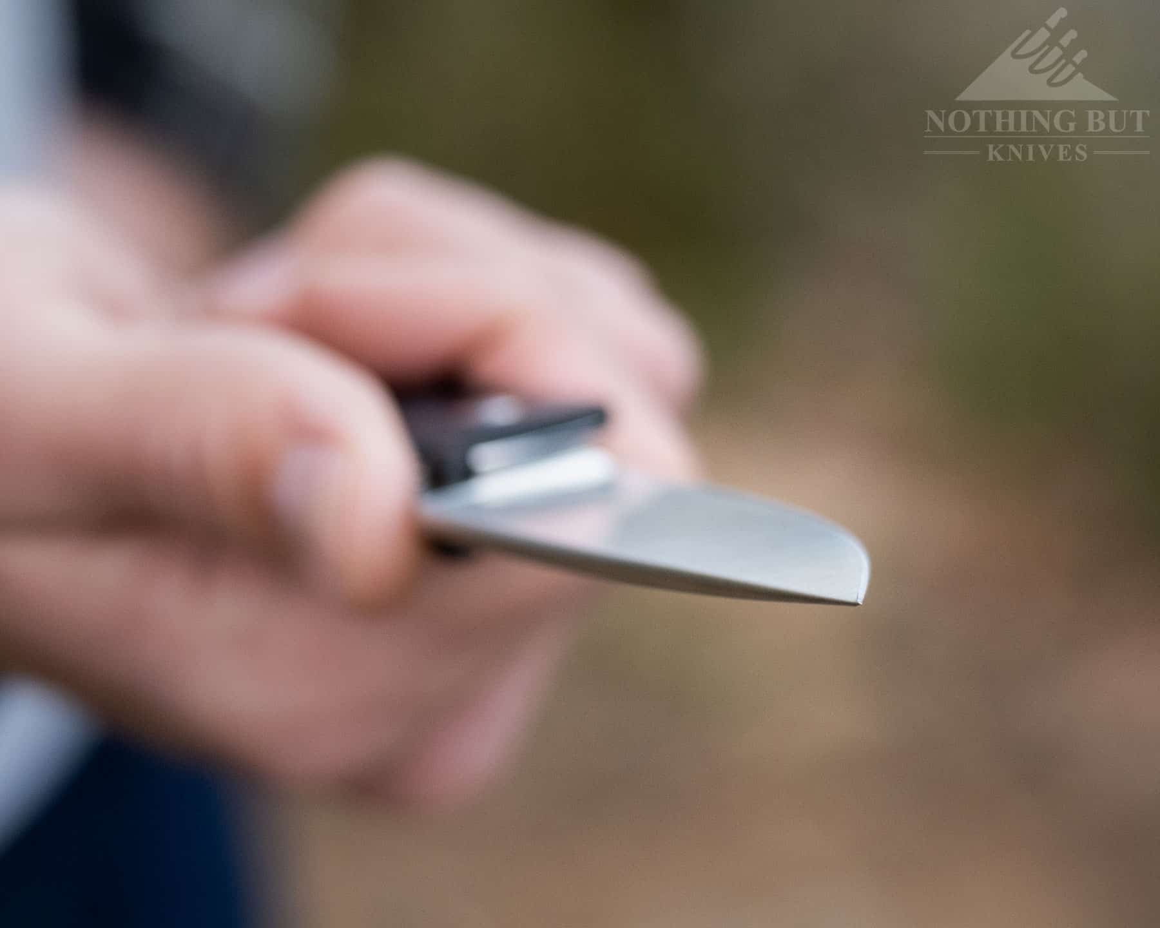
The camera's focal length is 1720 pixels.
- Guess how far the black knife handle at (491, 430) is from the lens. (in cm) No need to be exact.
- 17 cm.
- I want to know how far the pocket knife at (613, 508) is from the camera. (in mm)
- Approximately 157 mm.
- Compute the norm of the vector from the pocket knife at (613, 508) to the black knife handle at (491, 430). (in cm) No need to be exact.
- I'd say 2 cm.
